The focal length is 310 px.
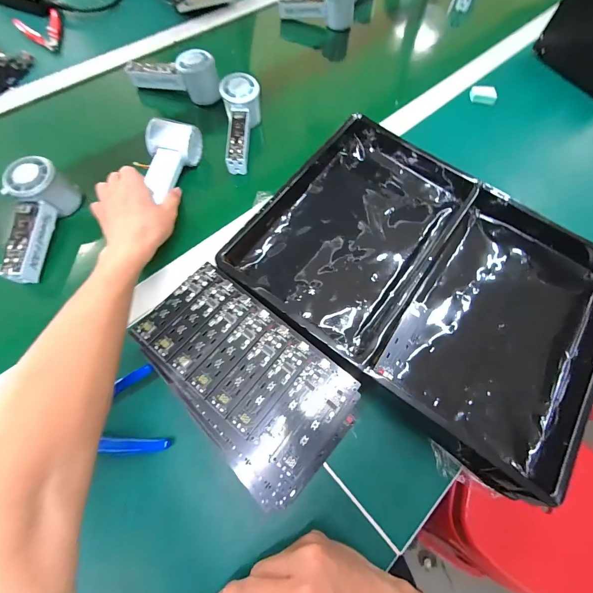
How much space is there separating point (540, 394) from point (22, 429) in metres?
0.42

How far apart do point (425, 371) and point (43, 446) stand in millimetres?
312

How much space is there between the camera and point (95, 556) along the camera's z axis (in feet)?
0.93

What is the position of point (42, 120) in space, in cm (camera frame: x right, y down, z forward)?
(-43.1, -30.2, 53.7)

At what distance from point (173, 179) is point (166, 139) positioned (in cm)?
5.4

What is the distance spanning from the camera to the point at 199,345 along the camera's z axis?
29.8 cm

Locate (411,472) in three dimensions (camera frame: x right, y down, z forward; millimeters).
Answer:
(116, 174, 314)

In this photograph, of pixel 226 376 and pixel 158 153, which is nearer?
pixel 226 376

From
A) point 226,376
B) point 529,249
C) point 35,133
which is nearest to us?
point 226,376

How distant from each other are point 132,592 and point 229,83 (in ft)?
1.95

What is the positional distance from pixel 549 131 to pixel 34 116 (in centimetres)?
90.2

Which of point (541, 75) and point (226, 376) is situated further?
point (541, 75)

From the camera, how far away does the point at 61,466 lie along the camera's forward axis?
218 millimetres

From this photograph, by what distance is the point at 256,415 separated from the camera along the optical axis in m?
0.28

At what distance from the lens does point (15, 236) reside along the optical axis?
37.9 cm

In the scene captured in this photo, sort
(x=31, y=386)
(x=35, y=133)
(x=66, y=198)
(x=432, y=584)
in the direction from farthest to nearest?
1. (x=432, y=584)
2. (x=35, y=133)
3. (x=66, y=198)
4. (x=31, y=386)

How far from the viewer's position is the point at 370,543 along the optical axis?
293 mm

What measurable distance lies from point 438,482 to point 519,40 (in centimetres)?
84.6

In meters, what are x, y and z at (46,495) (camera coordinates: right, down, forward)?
(-0.151, 0.120, 0.206)

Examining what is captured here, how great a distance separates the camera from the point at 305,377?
0.29 meters

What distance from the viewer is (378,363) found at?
309 mm

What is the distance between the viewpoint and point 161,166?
16.75 inches
